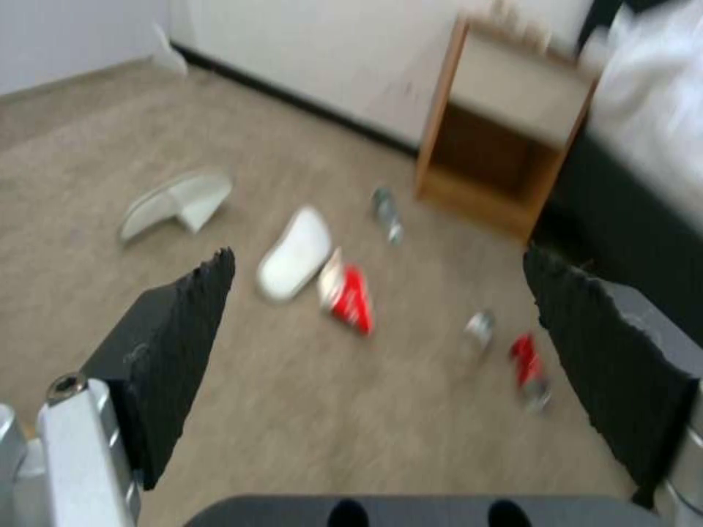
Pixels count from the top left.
Q: From the viewpoint of this shot, is the surface at column 518, row 80 under 40 centimetres away?
A: no
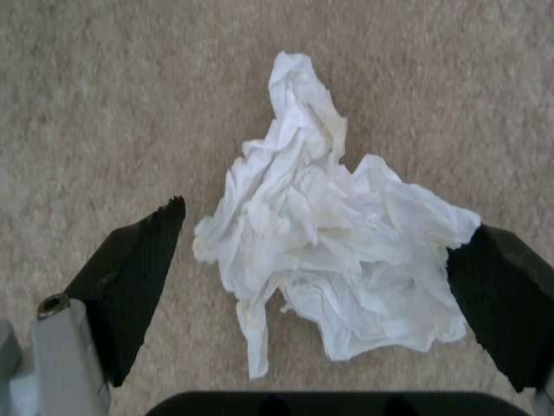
Q: From the viewpoint of this shot, is the surface at column 47, row 318 under 3 centimetres away?
A: no
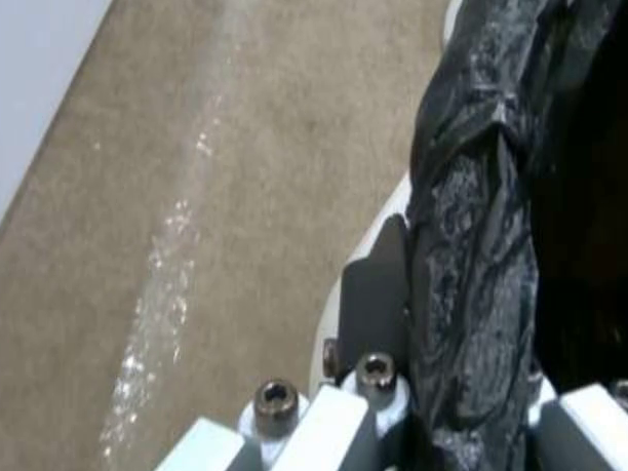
Q: From the viewpoint of this shot, is the surface at column 261, row 195 under 40 centimetres away?
A: no
